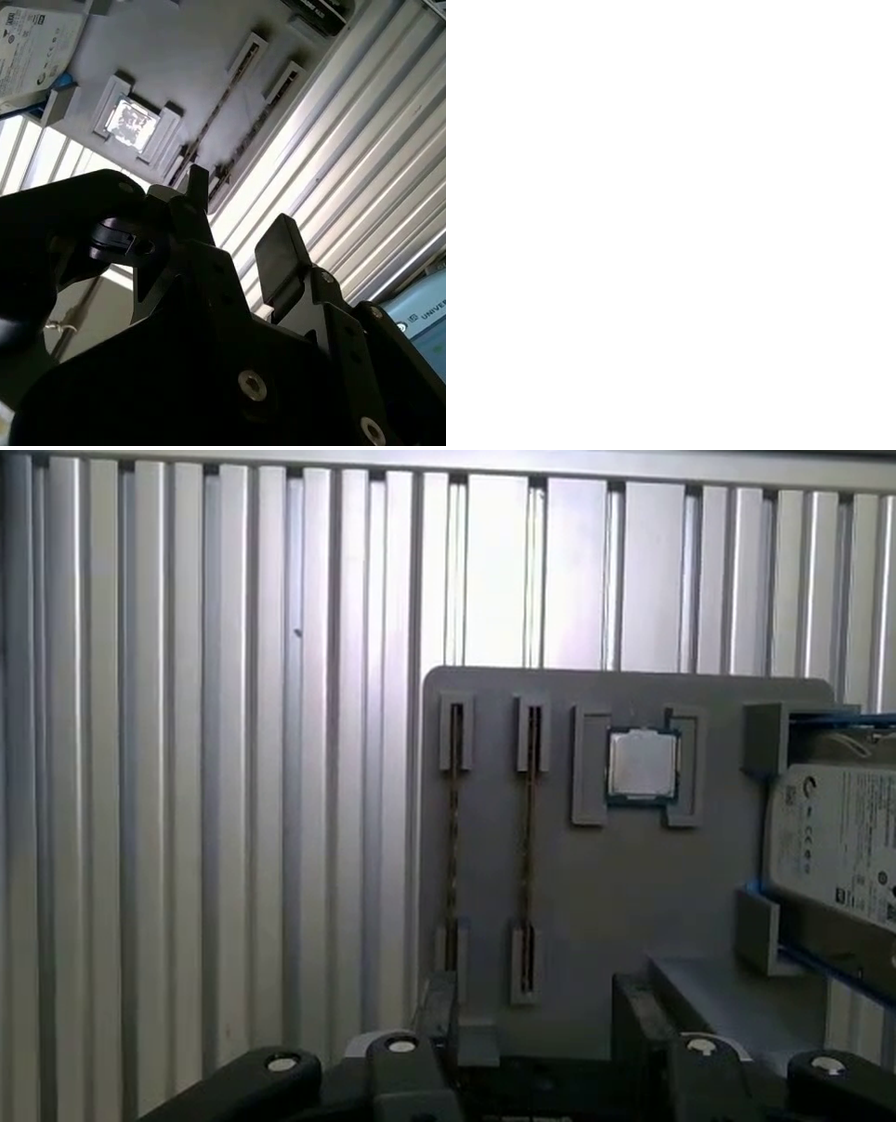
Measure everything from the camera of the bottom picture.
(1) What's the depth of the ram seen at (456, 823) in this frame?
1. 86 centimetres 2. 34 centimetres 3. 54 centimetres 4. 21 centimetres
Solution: 2
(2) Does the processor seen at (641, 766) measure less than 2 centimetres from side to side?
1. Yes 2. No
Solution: 2
